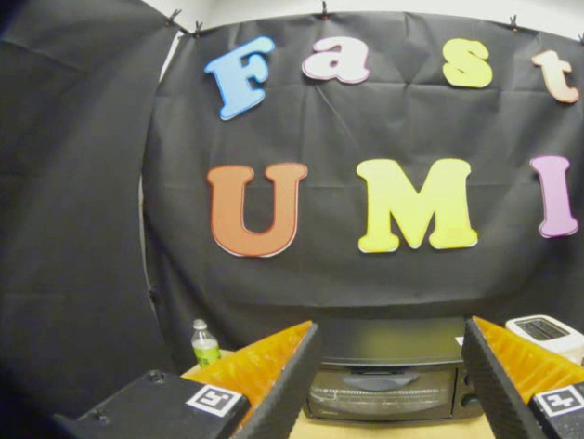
<question>Is the spot at pixel (163, 286) nearer to the camera than the toaster oven at pixel (388, 374), or the other way round?</question>
<answer>The toaster oven at pixel (388, 374).</answer>
<question>How far away does the spot at pixel (324, 33) sit from the point where this was shot? Round it. Say it as you would aloud.</question>
<answer>Thirty-seven inches.</answer>
<question>Where along the depth axis is the spot at pixel (183, 305), counting from the camera? Round it. Say it as you would aloud.</question>
<answer>Thirty-six inches.</answer>
<question>Work out how far the small bottle at pixel (205, 343) is from the toaster oven at pixel (388, 374). Round it. Say it as you would aloud.</question>
<answer>Fifteen inches.</answer>
<question>Would you say the small bottle at pixel (205, 343) is behind the spot at pixel (243, 230), depth-wise, from the camera's view? Yes or no?</question>
<answer>No.</answer>
<question>What is the distance between the camera and the spot at pixel (405, 117)? Round it. Say it as you would aloud.</question>
<answer>Thirty-three inches.</answer>
<question>what is distance of the spot at pixel (556, 71) to the camera
Round it. Say it as you would aloud.</question>
<answer>Twenty-seven inches.</answer>
